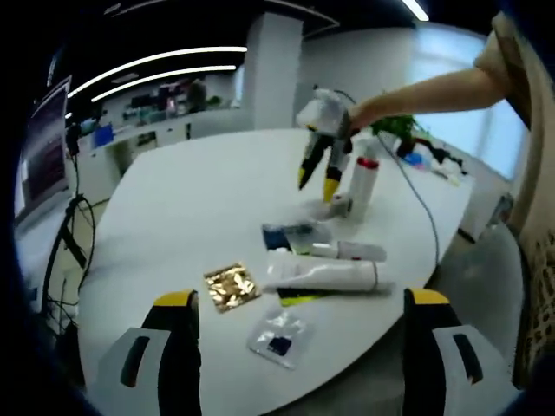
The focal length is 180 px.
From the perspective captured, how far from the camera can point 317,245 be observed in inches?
10.72

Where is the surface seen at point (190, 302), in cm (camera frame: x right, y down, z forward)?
(-5.8, 4.9, 8.1)

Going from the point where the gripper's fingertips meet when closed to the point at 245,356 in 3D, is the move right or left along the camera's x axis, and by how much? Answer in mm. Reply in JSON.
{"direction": "left", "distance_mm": 52}

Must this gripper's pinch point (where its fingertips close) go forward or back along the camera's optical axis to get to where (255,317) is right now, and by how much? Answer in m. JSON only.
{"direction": "forward", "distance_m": 0.072}

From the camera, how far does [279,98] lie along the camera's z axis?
8.193ft

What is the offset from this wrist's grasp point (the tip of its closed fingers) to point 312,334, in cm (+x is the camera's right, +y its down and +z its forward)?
(2.3, 9.3, 5.9)

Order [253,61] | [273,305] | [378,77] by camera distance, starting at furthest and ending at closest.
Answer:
[253,61]
[378,77]
[273,305]

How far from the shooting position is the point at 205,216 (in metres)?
0.34

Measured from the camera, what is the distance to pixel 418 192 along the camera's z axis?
545 millimetres

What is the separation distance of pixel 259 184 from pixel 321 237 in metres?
0.24

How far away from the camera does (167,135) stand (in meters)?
1.62

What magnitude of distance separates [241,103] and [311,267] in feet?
10.53

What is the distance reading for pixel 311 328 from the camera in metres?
0.19

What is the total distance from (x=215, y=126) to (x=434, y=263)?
4.383 feet

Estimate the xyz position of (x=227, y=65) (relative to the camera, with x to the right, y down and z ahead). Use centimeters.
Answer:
(-191.6, -418.6, 367.2)

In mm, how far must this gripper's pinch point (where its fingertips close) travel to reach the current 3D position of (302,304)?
115

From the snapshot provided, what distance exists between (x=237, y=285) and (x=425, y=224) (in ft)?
1.47

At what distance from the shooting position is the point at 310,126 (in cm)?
28.9

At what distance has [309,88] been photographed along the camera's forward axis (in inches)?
111.27

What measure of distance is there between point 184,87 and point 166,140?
290.3 cm

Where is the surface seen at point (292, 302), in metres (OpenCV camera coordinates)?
(-0.003, 0.114, 0.219)

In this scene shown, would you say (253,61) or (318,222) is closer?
(318,222)

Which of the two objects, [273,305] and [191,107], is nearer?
[273,305]

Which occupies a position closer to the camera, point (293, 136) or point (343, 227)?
point (343, 227)

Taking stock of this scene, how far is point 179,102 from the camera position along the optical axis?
10.401ft

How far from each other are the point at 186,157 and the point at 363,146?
3.137 ft

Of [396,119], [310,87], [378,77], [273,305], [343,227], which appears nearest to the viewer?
[273,305]
